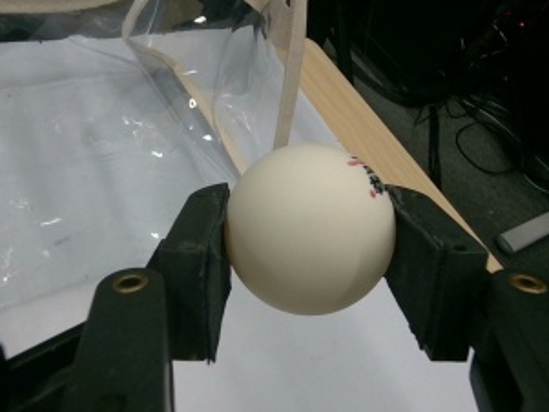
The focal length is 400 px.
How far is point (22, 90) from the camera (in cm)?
35.7
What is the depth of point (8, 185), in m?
0.300
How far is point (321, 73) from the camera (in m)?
0.519
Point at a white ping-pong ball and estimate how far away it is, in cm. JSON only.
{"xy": [309, 225], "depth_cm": 8.0}
